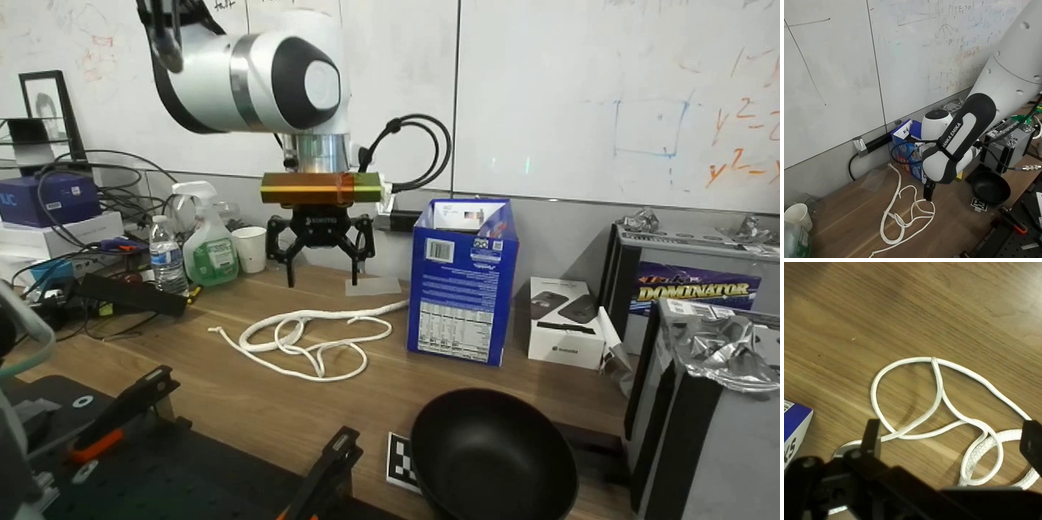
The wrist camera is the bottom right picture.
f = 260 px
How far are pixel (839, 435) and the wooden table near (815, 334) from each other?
~13.2 centimeters
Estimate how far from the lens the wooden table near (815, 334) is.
~29.7 centimeters
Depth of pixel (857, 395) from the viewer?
~32.4 centimeters
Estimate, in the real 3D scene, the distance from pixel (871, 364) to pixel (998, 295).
~16.5 centimeters
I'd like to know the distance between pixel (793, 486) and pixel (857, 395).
~23.5 centimeters
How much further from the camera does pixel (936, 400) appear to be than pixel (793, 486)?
~23.1 centimeters
